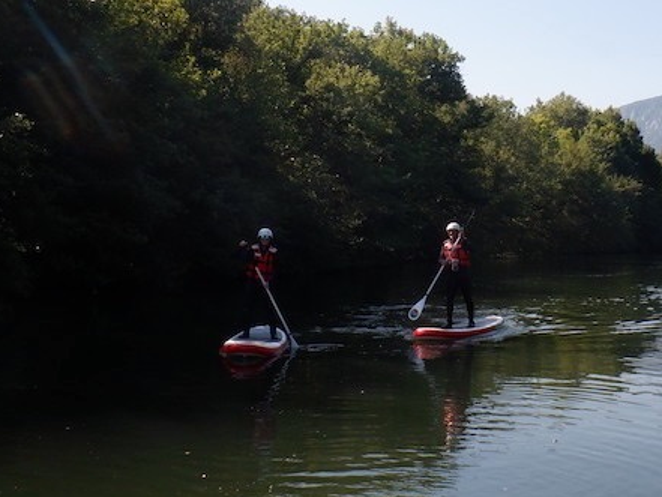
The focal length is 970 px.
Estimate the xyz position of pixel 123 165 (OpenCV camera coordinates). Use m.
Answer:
(-6.52, -2.62, 31.08)

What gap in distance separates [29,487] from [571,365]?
10.5m

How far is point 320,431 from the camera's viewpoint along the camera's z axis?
12.0m

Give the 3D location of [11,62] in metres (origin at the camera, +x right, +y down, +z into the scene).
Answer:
(-8.39, -4.91, 25.99)

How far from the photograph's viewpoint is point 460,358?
18645mm

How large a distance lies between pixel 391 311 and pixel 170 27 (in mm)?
19471

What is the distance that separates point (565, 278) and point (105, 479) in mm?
38652

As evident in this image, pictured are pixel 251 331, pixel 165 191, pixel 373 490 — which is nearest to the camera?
pixel 373 490

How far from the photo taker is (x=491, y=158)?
79.0 meters

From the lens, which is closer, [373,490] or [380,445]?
[373,490]

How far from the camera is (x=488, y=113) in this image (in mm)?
76116

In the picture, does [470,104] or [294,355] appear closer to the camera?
[294,355]

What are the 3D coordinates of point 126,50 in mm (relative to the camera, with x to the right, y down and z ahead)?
(-6545, -6383, 31492)

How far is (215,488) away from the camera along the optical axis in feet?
31.1

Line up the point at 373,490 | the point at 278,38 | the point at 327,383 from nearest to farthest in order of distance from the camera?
1. the point at 373,490
2. the point at 327,383
3. the point at 278,38

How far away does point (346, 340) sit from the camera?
70.6ft

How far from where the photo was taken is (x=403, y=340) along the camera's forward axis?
70.2 feet

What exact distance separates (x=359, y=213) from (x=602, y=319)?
2561cm

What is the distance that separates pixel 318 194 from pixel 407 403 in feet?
110

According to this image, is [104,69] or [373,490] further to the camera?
[104,69]

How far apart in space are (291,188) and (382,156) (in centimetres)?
1460

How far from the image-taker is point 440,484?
955 cm

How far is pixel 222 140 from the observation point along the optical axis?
38439 millimetres
